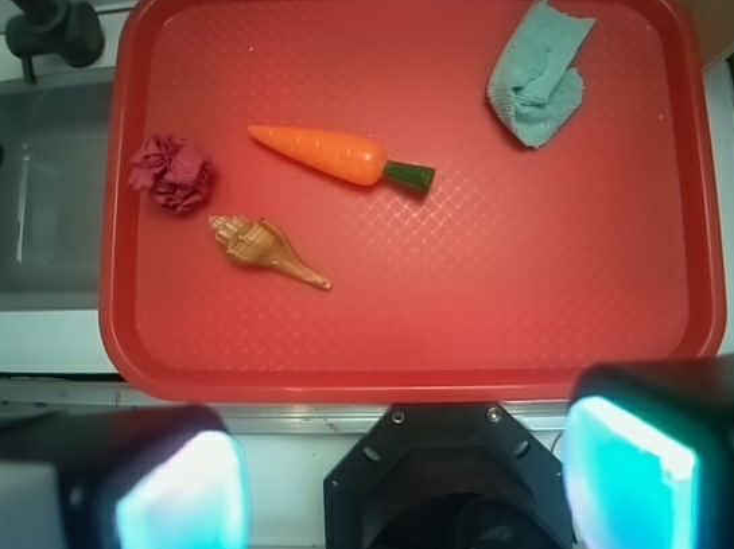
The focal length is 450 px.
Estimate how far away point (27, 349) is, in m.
0.288
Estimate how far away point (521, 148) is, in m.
0.298
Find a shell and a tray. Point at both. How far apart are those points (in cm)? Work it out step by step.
Shell: pixel (263, 248), depth ≈ 26.6 cm
Tray: pixel (539, 283), depth ≈ 29.1 cm
Offset in the image plane ≈ 17.4 cm
Depth offset = 29.1 − 26.6 = 2.5 cm
Distance = √(offset in the image plane² + depth offset²) = √(17.4² + 2.5²) = 17.6 cm
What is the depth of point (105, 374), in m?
0.290
